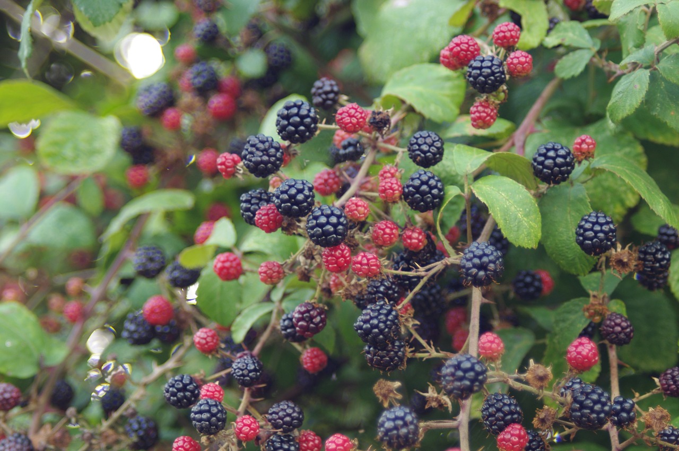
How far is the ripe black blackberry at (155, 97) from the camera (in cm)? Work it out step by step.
Edge pixels: (135, 99), (175, 99)
Physical size ~ 2.2 cm
Apparent size = 175 - 135 = 40 px
Focal length ~ 1550 px
Depth = focal length * physical size / apparent size = 1550 * 2.2 / 40 = 85.3 cm
